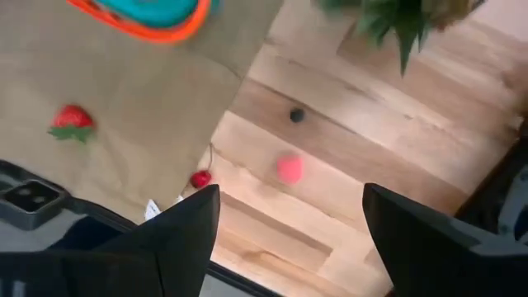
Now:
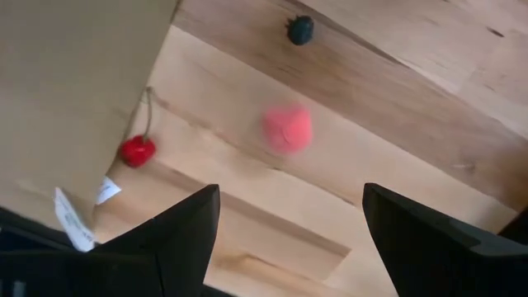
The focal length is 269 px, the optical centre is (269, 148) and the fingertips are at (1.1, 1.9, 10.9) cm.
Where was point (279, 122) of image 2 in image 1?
[286, 164]
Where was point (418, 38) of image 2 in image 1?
[364, 119]
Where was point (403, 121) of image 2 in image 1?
[359, 165]
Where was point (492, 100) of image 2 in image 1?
[412, 153]
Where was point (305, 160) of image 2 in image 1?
[301, 187]
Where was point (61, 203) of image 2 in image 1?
[151, 209]
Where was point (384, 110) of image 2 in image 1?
[347, 159]
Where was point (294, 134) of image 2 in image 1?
[294, 172]
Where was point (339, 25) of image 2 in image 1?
[319, 112]
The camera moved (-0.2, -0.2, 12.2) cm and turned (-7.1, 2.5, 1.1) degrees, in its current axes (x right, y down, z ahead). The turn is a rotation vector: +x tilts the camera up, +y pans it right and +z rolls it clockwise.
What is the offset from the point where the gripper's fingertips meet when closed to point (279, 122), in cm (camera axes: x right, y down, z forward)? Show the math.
Match in image 1: (286, 164)
Lens distortion: small
Without the rotation = (286, 164) rotated by (7.1, -2.5, -1.1) degrees = (274, 130)
Disparity in y = 130 - 122 = 8 px, too small to triangulate
Depth by eye ≈ 17.4 cm
Right of the camera = (x - centre x) · depth / focal length = (279 - 269) · 17.4 / 269 = 0.6 cm
Down from the camera = (y - centre y) · depth / focal length = (122 - 148) · 17.4 / 269 = -1.7 cm
From the fingertips = (right, down, depth) - fingertips = (0.6, -1.7, 17.4) - (1.1, 1.9, 10.9) = (-0.5, -3.6, 6.5) cm
Would the fingertips close on that exact spot? no
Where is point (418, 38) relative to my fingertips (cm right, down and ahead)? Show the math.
Match in image 1: (364, 119)
Lens distortion: small
Without the rotation = (364, 119) rotated by (7.1, -2.5, -1.1) degrees = (352, 84)
Disparity in x = 352 - 418 = -66 px
Pixels from centre = 352 - 269 = 83 px
Depth = (focal length · move right - pixels from centre · move ahead) / disparity = (269 · (-0.2) - 83 · 12.2) / (-66) = (-53.8 - 1012.6) / (-66) = -1066.4 / (-66) = 16.2 cm
Right of the camera = (x - centre x) · depth / focal length = (418 - 269) · 16.2 / 269 = 9.0 cm
Down from the camera = (y - centre y) · depth / focal length = (38 - 148) · 16.2 / 269 = -6.6 cm
From the fingertips = (right, down, depth) - fingertips = (9.0, -6.6, 16.2) - (1.1, 1.9, 10.9) = (7.9, -8.5, 5.3) cm
Would the fingertips close on that exact spot? no
